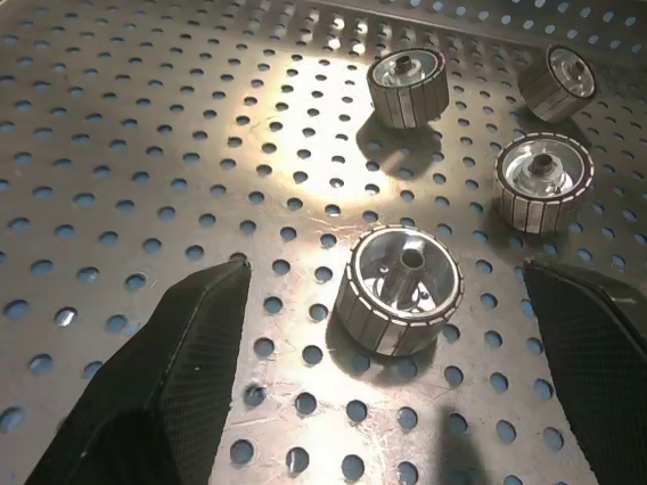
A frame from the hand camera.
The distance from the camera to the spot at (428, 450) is 0.133 m.
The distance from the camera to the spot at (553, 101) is 0.223 m.
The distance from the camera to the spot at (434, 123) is 0.225 m.
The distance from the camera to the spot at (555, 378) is 0.088 m.
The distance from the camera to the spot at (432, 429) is 0.136 m.
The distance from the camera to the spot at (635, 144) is 0.236 m.
